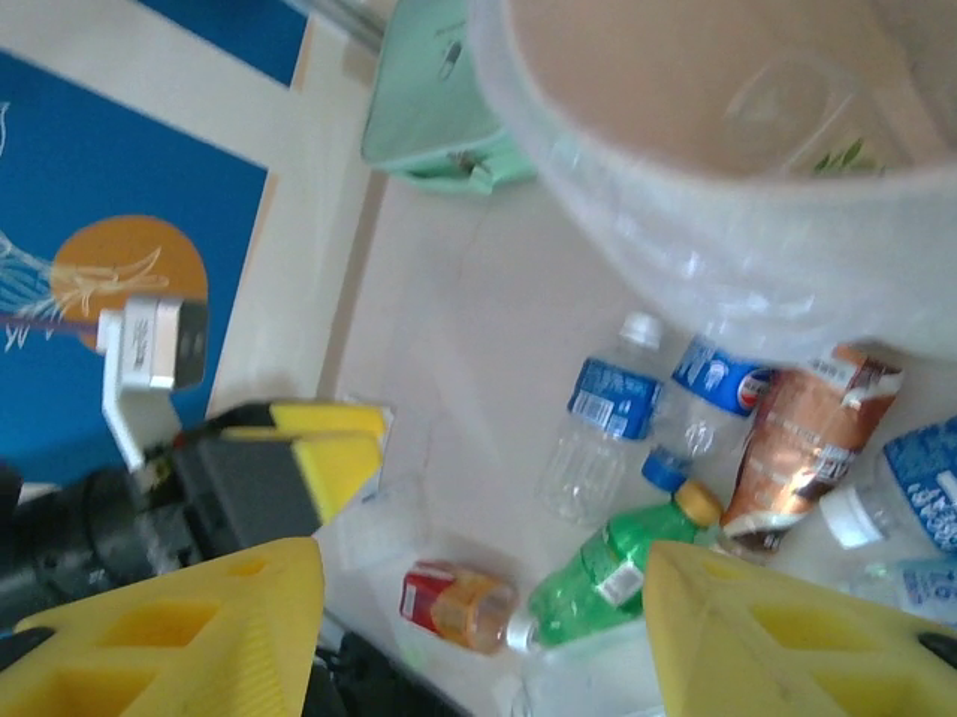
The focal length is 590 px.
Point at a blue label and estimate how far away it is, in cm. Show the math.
Pixel: (613, 396)
Edges: (574, 387), (650, 413)
Size in the image = √((650 − 574)² + (413 − 387)²) = 80 px
Physical size ≈ 5.7 cm
Depth = focal length × physical size ÷ size in the image = 590 × 5.7 ÷ 80 = 42.0 cm
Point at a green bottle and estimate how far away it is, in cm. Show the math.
Pixel: (589, 596)
Edges: (540, 644), (708, 490)
Size in the image = √((708 − 540)² + (644 − 490)²) = 228 px
Physical size ≈ 16.4 cm
Depth = focal length × physical size ÷ size in the image = 590 × 16.4 ÷ 228 = 42.4 cm
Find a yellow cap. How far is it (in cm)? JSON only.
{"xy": [696, 501], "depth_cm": 38.3}
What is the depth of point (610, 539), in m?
0.399
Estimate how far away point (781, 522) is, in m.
0.351
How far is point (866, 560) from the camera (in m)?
0.338
